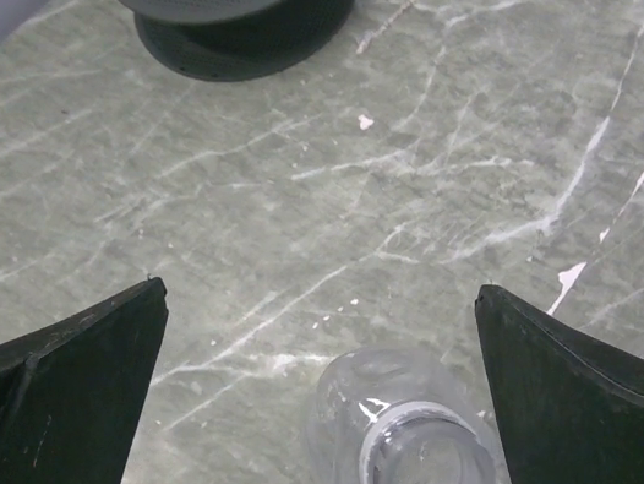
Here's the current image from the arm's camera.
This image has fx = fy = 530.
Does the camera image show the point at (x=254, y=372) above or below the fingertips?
below
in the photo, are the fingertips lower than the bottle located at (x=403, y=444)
no
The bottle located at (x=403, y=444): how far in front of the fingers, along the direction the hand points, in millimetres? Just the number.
14
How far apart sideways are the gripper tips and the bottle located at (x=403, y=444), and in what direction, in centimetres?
4.1 to the right
